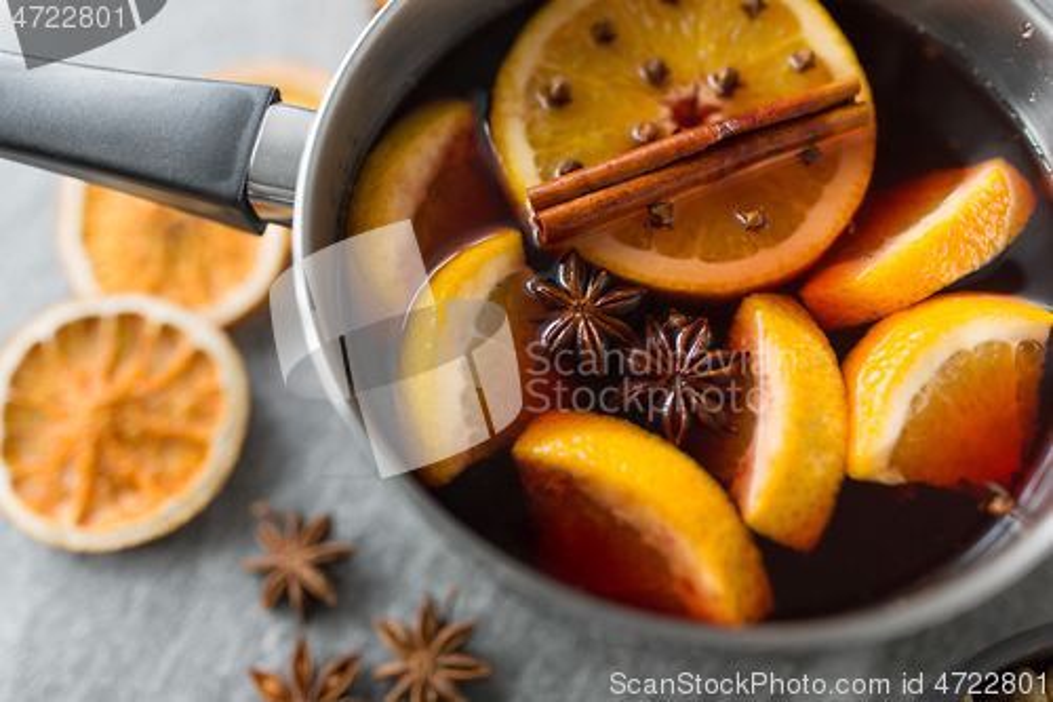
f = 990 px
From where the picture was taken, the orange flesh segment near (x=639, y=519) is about 0.20 m away.
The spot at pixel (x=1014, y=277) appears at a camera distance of 0.22 m.
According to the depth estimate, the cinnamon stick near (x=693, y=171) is 0.22 m from the camera.
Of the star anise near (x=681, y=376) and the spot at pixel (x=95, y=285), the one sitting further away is the spot at pixel (x=95, y=285).
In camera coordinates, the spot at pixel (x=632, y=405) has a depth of 0.22 m.
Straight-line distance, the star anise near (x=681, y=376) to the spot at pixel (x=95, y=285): 0.17 m.
